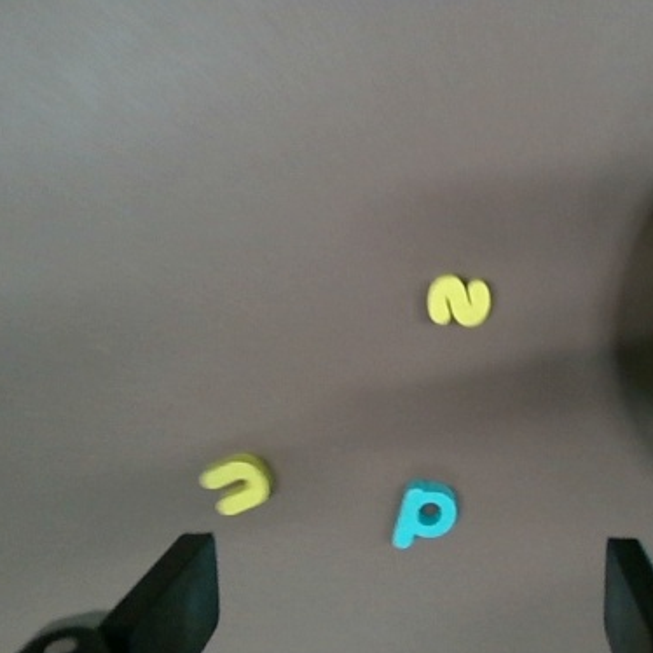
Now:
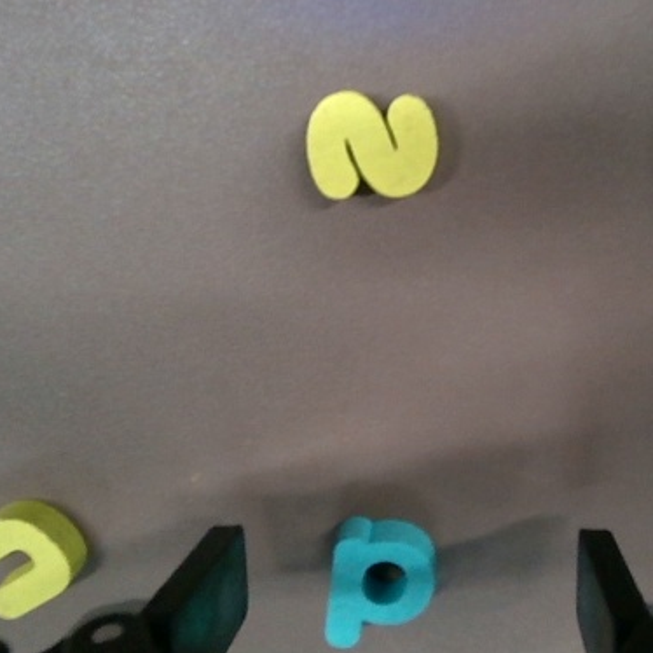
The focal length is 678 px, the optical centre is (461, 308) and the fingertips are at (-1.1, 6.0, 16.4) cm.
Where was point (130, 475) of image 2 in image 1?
[303, 445]
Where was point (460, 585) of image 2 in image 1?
[467, 519]
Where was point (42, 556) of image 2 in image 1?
[254, 483]
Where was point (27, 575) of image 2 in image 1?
[242, 492]
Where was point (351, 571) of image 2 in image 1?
[412, 506]
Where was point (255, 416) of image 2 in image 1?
[373, 422]
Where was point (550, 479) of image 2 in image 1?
[522, 468]
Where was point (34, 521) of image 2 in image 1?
[252, 464]
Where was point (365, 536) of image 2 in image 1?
[422, 488]
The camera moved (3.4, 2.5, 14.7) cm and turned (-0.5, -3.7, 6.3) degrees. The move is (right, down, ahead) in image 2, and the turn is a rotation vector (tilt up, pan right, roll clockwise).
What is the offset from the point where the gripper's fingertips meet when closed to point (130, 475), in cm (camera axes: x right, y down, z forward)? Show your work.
In image 1: (303, 445)
Lens distortion: small
Without the rotation = (303, 445) rotated by (0.5, 3.7, -6.3) degrees = (364, 451)
Disparity in x = 364 - 130 = 234 px
Pixels from centre = 364 - 461 = -97 px
Depth = (focal length * move right - pixels from centre * move ahead) / disparity = (678 * 3.4 - (-97) * 14.7) / 234 = (2305.2 - (-1425.9)) / 234 = 3731.1 / 234 = 15.9 cm
Right of the camera = (x - centre x) * depth / focal length = (130 - 461) * 15.9 / 678 = -7.8 cm
Down from the camera = (y - centre y) * depth / focal length = (475 - 308) * 15.9 / 678 = 3.9 cm
Offset = (right, down, depth) - fingertips = (-7.8, 3.9, 15.9) - (-1.1, 6.0, 16.4) = (-6.7, -2.1, -0.5) cm
Is that point where the fingertips would close? no
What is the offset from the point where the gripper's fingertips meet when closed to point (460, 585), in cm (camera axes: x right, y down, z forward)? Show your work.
In image 1: (467, 519)
Lens distortion: small
Without the rotation = (467, 519) rotated by (0.5, 3.7, -6.3) degrees = (534, 509)
Disparity in y = 509 - 585 = -76 px
Pixels from centre = 509 - 308 = 201 px
Depth = (focal length * move down - pixels from centre * move ahead) / disparity = (678 * 2.5 - 201 * 14.7) / (-76) = (1695 - 2954.7) / (-76) = -1259.7 / (-76) = 16.6 cm
Right of the camera = (x - centre x) * depth / focal length = (460 - 461) * 16.6 / 678 = 0.0 cm
Down from the camera = (y - centre y) * depth / focal length = (585 - 308) * 16.6 / 678 = 6.8 cm
Offset = (right, down, depth) - fingertips = (0.0, 6.8, 16.6) - (-1.1, 6.0, 16.4) = (1.1, 0.8, 0.2) cm
Is that point where the fingertips would close? yes
